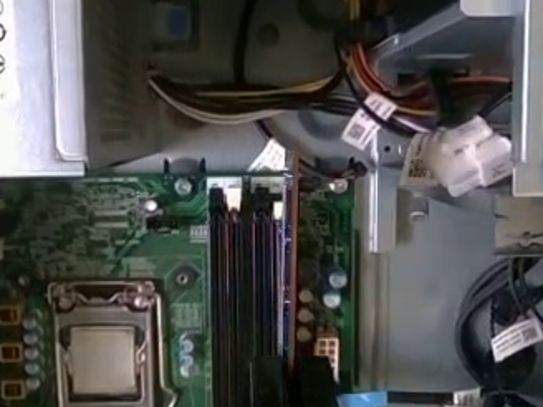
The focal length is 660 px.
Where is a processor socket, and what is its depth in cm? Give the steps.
Location: (111, 358)
Edge pixels: (57, 356), (164, 346)
Size in pixels = sqrt((164 - 57)^2 + (356 - 346)^2) = 107 px
Actual size ≈ 5.1 cm
Distance = focal length * actual size / size in pixels = 660 * 5.1 / 107 = 31.5 cm
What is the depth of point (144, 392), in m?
0.313
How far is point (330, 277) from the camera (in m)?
0.303
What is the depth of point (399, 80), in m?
0.280
